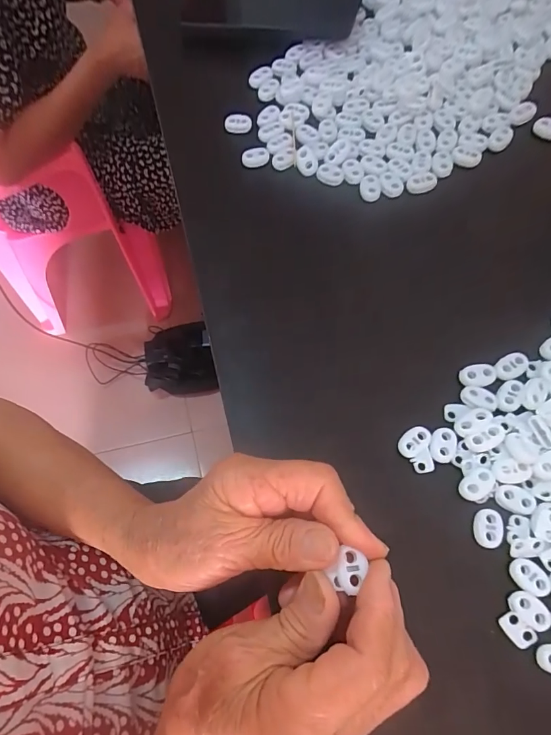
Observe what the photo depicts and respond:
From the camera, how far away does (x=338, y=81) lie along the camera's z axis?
425 mm

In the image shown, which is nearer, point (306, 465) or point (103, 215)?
point (306, 465)

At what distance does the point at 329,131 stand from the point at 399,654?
389 mm

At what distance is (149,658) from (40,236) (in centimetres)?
97.0

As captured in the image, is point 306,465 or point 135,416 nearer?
point 306,465

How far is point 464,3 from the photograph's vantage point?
0.464 metres

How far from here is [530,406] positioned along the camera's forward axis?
0.932ft

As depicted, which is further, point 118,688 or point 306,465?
point 118,688

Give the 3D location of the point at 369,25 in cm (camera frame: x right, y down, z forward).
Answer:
(7.6, -29.6, 46.5)

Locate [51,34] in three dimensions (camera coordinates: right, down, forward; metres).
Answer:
(-0.374, -0.517, 0.757)

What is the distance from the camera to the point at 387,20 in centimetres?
46.4

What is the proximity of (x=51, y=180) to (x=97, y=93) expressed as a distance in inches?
6.76

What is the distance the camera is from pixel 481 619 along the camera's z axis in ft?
0.750

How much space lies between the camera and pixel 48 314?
3.653 feet

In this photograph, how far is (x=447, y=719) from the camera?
0.666 feet

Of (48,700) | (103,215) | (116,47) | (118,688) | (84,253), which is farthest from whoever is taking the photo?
(84,253)

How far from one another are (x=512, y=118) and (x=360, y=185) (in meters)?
0.137

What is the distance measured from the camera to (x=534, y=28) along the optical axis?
460mm

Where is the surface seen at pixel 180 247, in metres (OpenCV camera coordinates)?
(-0.242, -0.263, 1.057)

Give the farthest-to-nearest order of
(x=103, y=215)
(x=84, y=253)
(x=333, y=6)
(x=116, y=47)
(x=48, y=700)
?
1. (x=84, y=253)
2. (x=103, y=215)
3. (x=116, y=47)
4. (x=333, y=6)
5. (x=48, y=700)

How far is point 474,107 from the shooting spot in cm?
41.0

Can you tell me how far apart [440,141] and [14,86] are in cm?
63.6

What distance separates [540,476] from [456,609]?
0.094 meters
